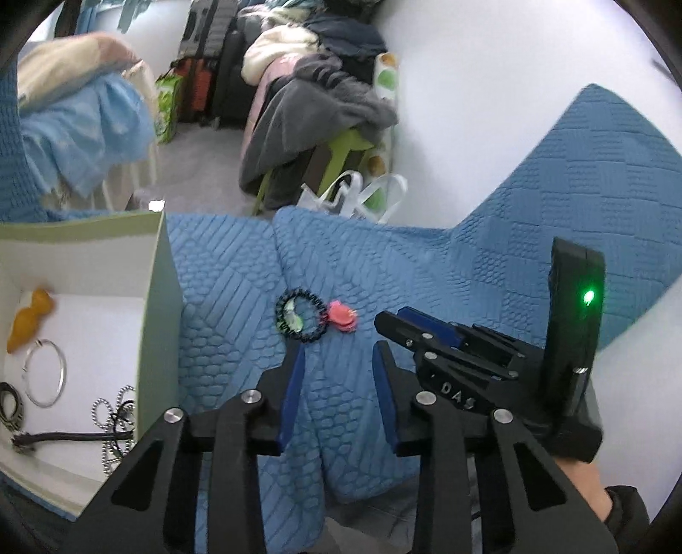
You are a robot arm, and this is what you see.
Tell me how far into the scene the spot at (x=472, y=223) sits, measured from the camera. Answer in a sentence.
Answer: It's about 0.444 m away.
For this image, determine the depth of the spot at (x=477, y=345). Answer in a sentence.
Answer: The depth is 0.174 m.
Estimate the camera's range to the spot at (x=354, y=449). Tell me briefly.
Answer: About 0.195 m from the camera.
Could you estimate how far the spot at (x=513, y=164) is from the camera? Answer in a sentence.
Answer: The spot at (x=513, y=164) sits about 0.438 m away.
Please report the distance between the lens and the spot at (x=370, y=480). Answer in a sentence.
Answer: The spot at (x=370, y=480) sits about 0.180 m away.
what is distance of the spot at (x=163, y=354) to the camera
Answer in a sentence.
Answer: The depth is 0.129 m.
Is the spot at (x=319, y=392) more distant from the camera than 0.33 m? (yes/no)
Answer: no
